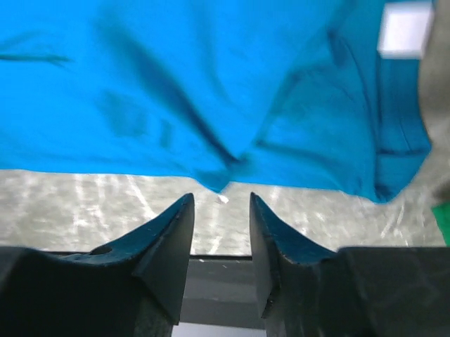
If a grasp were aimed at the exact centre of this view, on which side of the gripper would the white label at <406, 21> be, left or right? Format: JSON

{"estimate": "right"}

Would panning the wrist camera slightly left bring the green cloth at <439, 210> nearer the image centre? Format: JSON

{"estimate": "no"}

